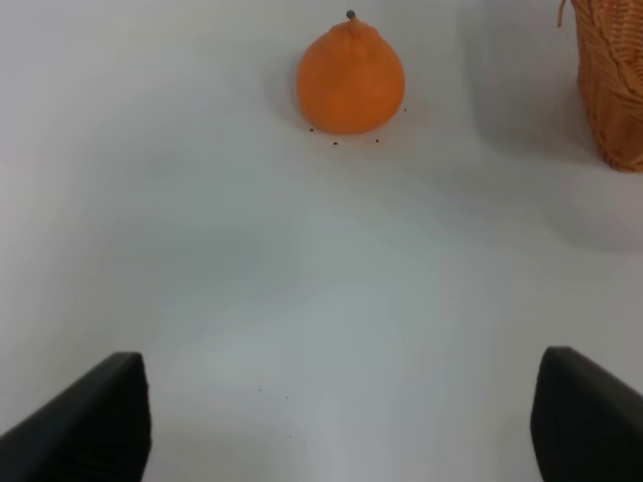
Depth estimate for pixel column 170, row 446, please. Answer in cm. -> Looking through the camera, pixel column 170, row 446 is about 35.5 centimeters away.
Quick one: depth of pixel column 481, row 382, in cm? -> The camera's distance to pixel column 481, row 382 comes out to 38.3 centimeters.
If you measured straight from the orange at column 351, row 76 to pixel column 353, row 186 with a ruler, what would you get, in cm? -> The real-world distance between the orange at column 351, row 76 and pixel column 353, row 186 is approximately 8.0 centimeters.
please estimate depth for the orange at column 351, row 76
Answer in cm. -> The camera sees the orange at column 351, row 76 at a depth of 43.8 centimeters.
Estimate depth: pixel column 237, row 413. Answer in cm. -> Pixel column 237, row 413 sits 36.7 centimeters from the camera.
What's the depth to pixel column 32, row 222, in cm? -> Pixel column 32, row 222 appears at a camera distance of 43.7 centimeters.
